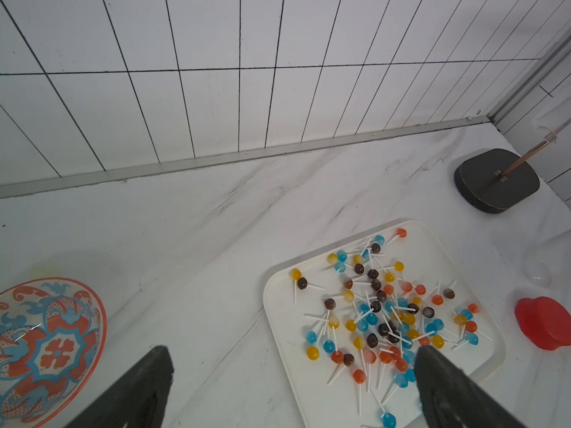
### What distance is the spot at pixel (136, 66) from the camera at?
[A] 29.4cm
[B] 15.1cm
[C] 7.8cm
A

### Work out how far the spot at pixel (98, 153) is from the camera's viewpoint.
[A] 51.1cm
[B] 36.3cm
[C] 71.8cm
B

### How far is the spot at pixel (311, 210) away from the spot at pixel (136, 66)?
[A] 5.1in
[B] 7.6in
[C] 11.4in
C

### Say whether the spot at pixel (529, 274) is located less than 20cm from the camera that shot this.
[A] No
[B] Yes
A

